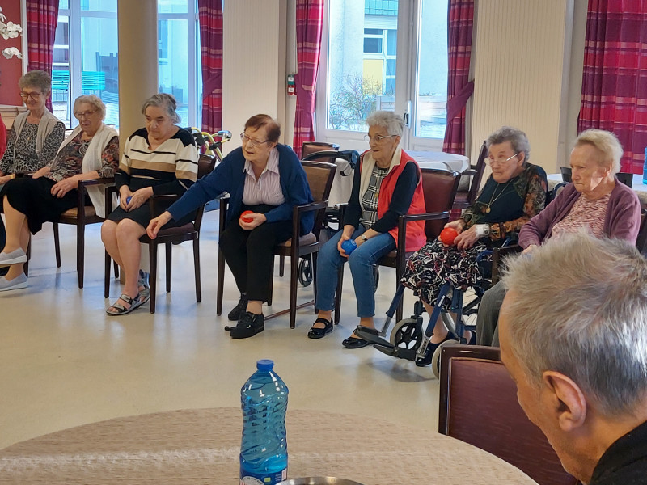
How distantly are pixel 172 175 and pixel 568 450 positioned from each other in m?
4.05

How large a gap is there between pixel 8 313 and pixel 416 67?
183 inches

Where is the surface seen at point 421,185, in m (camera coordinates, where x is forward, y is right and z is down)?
(4.29, 0.53, -0.31)

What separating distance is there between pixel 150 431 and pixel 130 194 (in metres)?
3.45

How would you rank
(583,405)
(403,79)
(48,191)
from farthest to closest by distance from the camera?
(403,79)
(48,191)
(583,405)

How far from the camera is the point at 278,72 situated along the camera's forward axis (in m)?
8.59

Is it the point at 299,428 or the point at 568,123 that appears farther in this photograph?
the point at 568,123

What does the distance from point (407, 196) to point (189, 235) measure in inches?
53.6

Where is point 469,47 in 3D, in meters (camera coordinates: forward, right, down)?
(7.05, 1.30, -1.74)

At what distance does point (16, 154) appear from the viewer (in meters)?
5.49

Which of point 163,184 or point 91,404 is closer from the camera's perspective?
point 91,404

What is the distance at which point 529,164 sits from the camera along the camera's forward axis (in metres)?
3.91

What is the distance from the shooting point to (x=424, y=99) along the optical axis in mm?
7730

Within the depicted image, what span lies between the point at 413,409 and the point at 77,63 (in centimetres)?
861

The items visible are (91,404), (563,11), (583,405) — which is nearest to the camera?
(583,405)

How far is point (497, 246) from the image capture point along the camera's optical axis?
3.82 m

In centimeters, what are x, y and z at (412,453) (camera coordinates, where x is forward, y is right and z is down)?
(141, 16, 38)

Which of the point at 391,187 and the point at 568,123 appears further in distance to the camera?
the point at 568,123

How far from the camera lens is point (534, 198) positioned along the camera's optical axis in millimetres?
3834

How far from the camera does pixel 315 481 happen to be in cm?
129

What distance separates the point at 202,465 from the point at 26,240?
4.25 metres

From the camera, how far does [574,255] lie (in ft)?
3.33

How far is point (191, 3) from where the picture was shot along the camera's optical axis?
32.7ft
